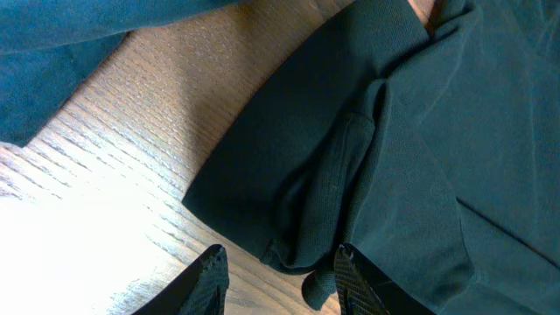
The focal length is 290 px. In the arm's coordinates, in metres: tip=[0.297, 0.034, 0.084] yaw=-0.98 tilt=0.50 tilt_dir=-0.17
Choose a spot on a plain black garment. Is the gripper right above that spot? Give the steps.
Plain black garment: at (386, 153)
Spot straight below the gripper: (228, 196)
Gap right in the image ≈ 0.109 m
Gap up in the image ≈ 0.027 m
Image right, in the arm's axes = (cos(yaw), sin(yaw)) = (cos(-0.98), sin(-0.98)) = (0.557, -0.830)
Image up, in the arm's axes = (-sin(yaw), cos(yaw)) = (0.830, 0.557)
Move = gap right × image right + gap up × image up = 0.109 × (0.557, -0.830) + 0.027 × (0.830, 0.557) = (0.083, -0.075) m
New position = tip + move = (0.297, 0.034) + (0.083, -0.075) = (0.380, -0.041) m
Length of the move = √(0.083² + (-0.075)²) = 0.112 m
Lined up (within 0.02 m)? 0.112 ≥ 0.02, so no
